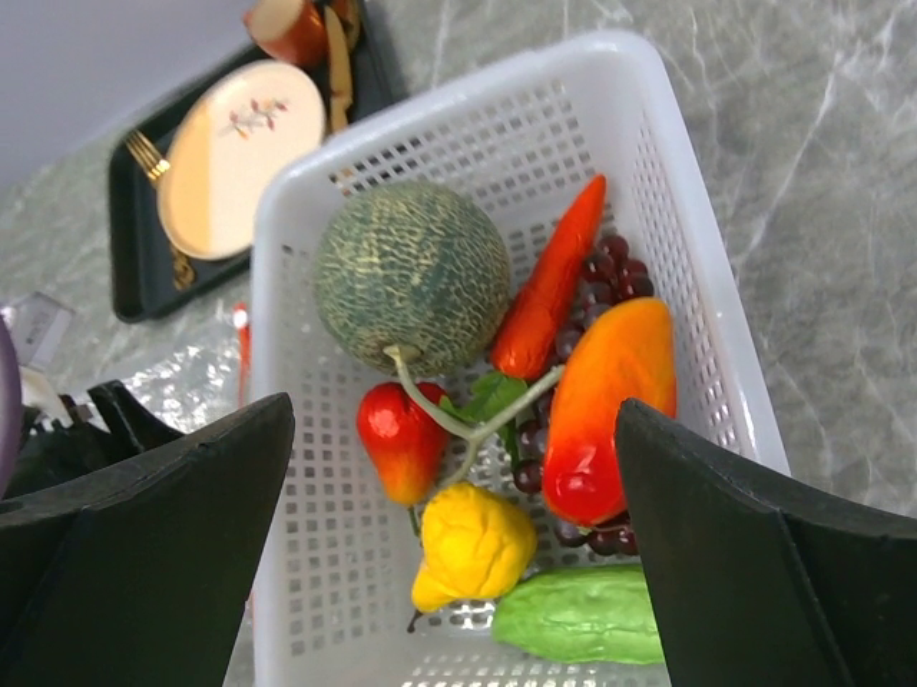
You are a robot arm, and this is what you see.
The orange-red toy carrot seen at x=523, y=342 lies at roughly 33.7 cm from the camera.
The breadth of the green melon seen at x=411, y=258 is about 11.0 cm.
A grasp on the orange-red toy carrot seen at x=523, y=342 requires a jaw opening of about 2.8 cm.
